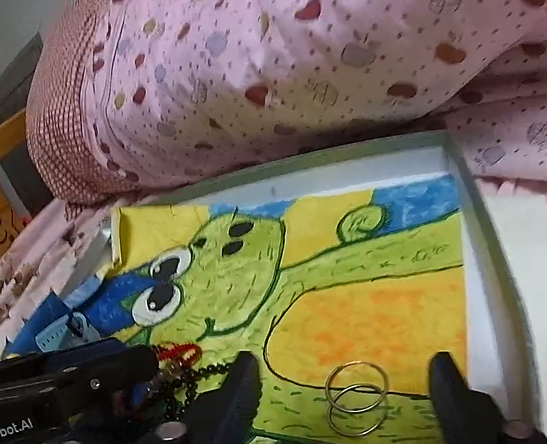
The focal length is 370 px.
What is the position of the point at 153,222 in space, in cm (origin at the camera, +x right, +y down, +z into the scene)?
(-12.3, -0.2, 35.9)

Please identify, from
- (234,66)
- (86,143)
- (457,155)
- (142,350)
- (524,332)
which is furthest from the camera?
(86,143)

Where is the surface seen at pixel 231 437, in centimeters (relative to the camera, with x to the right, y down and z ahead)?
(-1.3, 5.4, 8.2)

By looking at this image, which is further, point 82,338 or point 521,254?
point 82,338

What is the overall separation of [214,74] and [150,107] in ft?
0.29

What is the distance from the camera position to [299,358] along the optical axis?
18.9 cm

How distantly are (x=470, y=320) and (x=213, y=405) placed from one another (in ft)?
0.45

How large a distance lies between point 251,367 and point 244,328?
11.9 centimetres

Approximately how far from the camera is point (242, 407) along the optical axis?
0.09 meters

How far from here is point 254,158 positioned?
1.149ft

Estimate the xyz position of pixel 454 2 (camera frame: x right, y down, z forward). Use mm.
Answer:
(90, -125, 155)

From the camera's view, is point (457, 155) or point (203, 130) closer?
point (457, 155)

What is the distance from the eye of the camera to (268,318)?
22.2cm

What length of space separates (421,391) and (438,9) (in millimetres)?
201

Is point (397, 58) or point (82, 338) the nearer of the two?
point (397, 58)

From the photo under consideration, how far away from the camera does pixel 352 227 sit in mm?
256

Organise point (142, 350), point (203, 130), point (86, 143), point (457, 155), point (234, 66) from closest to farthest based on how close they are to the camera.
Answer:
point (142, 350) < point (457, 155) < point (234, 66) < point (203, 130) < point (86, 143)

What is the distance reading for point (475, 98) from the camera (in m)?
0.25

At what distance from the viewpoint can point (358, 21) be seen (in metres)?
0.19

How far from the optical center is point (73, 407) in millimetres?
127

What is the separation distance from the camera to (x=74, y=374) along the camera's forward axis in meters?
0.14

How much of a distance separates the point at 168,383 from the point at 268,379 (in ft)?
0.23

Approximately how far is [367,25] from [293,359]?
19.6 centimetres
